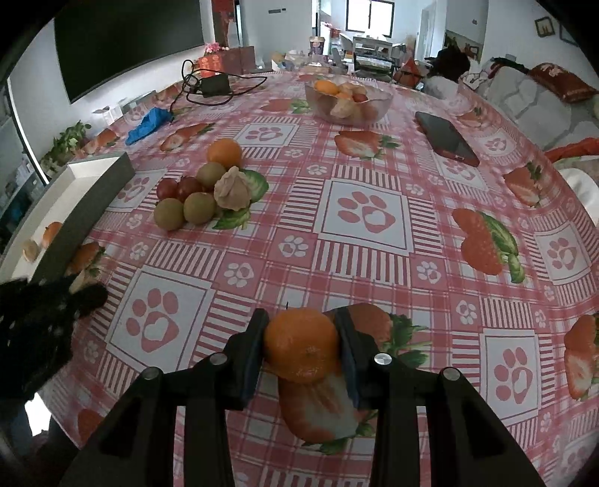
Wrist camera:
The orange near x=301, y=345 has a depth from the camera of 9 cm.
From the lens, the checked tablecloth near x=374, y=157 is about 23 cm away.
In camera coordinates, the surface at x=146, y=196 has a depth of 19 cm.
